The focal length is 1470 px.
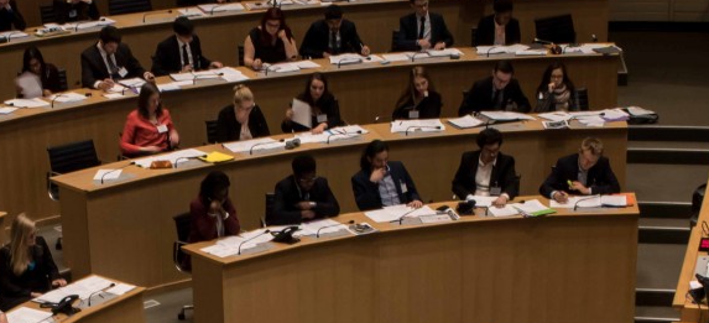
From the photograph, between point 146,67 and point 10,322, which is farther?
point 146,67

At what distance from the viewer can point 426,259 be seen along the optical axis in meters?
10.6

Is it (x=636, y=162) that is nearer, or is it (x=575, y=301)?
(x=575, y=301)

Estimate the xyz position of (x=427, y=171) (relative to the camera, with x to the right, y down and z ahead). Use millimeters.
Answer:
(589, 84, 12189)

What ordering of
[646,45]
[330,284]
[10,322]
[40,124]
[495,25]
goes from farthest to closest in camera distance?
[646,45] → [495,25] → [40,124] → [330,284] → [10,322]

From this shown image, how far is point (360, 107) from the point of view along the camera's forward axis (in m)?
13.8

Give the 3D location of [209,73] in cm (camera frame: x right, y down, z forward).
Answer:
(-130, -79, 1318)

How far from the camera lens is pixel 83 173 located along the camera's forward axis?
36.3 feet

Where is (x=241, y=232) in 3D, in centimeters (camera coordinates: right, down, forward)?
(-82, 51, 1065)

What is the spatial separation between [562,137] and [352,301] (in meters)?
2.73

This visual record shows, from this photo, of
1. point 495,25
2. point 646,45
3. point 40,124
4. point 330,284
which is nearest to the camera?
point 330,284

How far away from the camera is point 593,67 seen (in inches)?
555

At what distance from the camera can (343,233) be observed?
10242mm

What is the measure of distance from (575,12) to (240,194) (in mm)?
5720

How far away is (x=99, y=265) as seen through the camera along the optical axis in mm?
10766

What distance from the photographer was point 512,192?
11.2 m

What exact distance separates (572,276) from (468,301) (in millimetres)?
755

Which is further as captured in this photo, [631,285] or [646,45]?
[646,45]

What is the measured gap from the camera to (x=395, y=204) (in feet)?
36.1

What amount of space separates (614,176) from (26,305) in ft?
15.6

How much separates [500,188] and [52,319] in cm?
398

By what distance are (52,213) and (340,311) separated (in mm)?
3260

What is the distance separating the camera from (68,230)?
35.7 ft
